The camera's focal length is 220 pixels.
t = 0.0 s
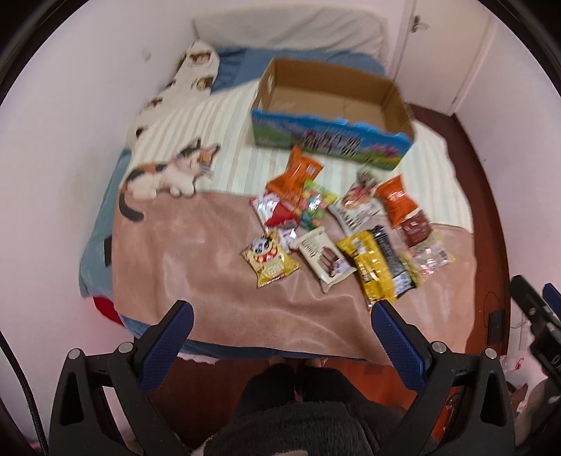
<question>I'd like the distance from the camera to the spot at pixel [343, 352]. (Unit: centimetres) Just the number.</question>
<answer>33.6</answer>
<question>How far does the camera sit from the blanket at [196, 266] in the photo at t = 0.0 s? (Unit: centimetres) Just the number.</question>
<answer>37.8</answer>
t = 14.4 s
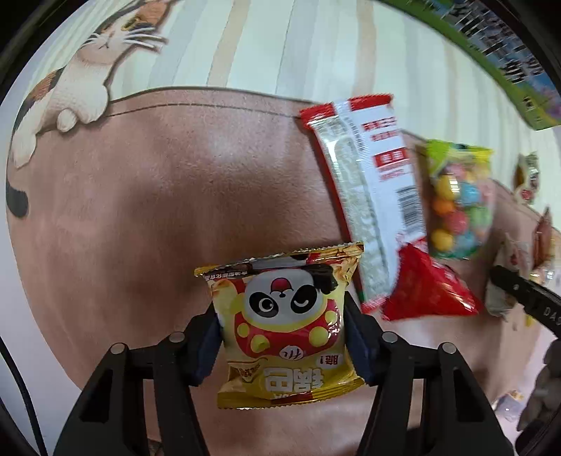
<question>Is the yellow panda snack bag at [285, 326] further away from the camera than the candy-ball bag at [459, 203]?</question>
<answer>no</answer>
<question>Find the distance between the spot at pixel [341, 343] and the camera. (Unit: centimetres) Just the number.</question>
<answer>9.5</answer>
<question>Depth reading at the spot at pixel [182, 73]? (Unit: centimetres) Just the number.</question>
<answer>9.9</answer>
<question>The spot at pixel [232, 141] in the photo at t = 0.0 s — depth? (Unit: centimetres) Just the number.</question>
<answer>43.8</answer>
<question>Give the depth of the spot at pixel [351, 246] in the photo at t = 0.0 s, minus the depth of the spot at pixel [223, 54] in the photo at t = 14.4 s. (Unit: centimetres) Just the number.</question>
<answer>28.6</answer>
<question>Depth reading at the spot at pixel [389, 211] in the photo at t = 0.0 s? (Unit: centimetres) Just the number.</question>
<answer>39.9</answer>
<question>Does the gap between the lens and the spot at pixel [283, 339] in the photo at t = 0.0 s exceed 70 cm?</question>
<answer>no</answer>
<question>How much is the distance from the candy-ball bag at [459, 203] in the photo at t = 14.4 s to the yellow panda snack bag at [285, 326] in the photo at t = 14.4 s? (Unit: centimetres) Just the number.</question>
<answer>14.9</answer>
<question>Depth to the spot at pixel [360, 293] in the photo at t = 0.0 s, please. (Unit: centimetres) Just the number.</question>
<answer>35.7</answer>
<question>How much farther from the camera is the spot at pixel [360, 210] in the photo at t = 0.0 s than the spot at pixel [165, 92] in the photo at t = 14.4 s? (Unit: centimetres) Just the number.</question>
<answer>29.4</answer>
